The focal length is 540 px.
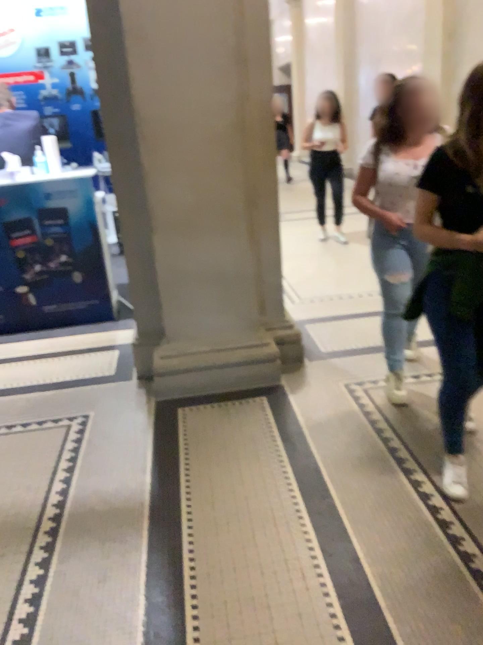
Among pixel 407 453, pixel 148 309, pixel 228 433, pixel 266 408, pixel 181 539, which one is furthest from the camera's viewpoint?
pixel 148 309

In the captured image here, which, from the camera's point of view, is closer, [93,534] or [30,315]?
[93,534]

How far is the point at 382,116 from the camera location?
263 cm

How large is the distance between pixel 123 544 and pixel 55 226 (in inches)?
104

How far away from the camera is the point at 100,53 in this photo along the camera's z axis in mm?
2740

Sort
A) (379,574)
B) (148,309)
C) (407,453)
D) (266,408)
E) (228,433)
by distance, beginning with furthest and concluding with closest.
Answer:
(148,309), (266,408), (228,433), (407,453), (379,574)

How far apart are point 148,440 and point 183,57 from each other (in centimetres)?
182

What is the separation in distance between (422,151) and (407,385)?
3.83ft

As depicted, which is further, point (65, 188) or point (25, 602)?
point (65, 188)

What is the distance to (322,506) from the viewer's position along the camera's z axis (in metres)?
2.10

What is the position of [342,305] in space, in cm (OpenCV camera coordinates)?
(77, -12, 421)

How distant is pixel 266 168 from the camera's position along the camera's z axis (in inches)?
114

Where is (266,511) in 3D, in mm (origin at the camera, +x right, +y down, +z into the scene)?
(94, 738, 2100)

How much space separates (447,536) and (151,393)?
1.71 meters

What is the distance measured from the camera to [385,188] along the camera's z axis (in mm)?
2658

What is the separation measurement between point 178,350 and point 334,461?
1.09 metres

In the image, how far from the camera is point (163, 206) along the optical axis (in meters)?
2.75

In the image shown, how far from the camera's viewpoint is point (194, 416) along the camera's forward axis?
9.32 ft

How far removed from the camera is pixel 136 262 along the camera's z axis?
306cm

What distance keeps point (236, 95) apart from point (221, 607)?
7.27ft

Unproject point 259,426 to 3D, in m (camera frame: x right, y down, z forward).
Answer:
(0.08, 0.52, 2.70)

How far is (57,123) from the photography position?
406cm
